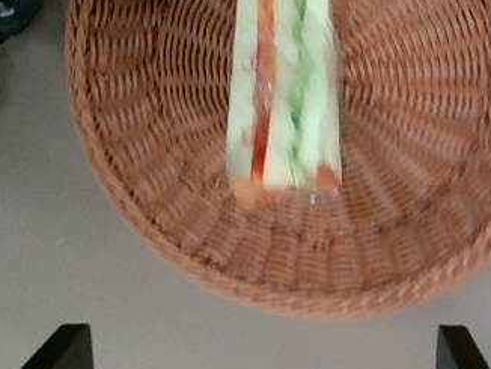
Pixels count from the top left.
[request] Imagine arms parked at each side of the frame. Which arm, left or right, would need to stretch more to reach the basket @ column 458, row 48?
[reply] left
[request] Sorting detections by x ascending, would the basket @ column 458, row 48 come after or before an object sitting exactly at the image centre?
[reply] after
